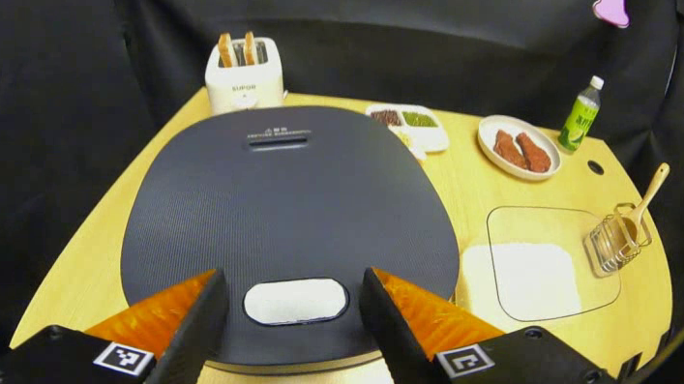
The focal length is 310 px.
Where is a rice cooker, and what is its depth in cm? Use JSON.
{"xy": [284, 201], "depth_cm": 17.9}
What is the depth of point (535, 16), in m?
0.509
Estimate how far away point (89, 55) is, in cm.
58.3
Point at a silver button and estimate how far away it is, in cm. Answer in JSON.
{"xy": [295, 301], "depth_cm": 13.0}
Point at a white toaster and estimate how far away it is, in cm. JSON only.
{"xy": [244, 77], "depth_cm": 41.4}
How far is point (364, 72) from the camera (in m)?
0.695
